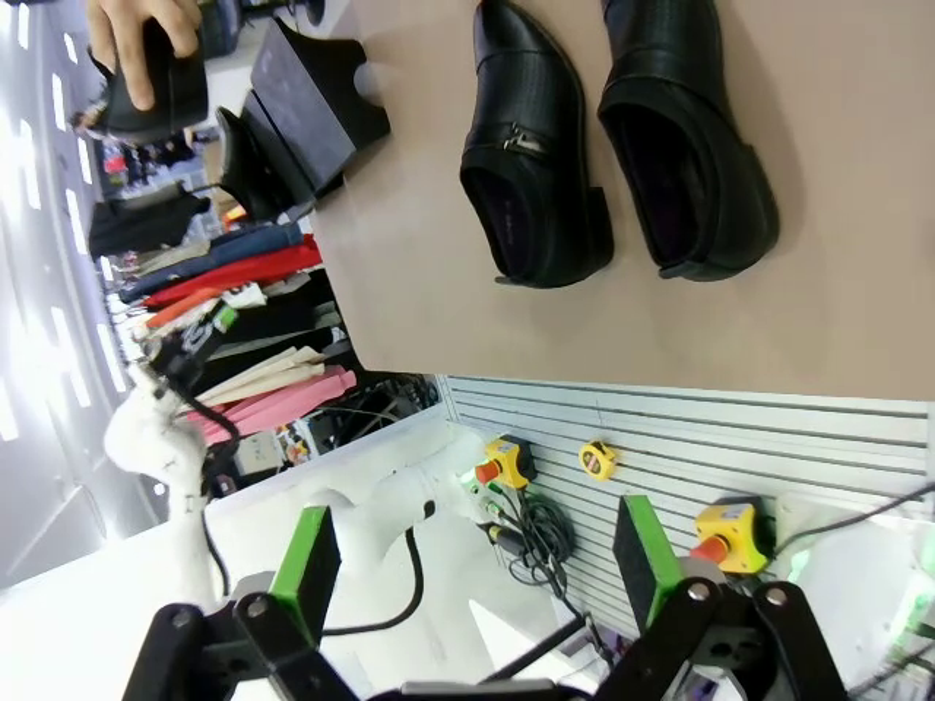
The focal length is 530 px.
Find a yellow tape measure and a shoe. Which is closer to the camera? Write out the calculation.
Yellow tape measure: at (599, 460), depth ≈ 76.9 cm
Shoe: at (661, 98), depth ≈ 25.5 cm
Comparison: 25.5 < 76.9
Answer: shoe
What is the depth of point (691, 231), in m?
0.325
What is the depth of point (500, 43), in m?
0.405
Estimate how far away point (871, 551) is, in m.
0.400
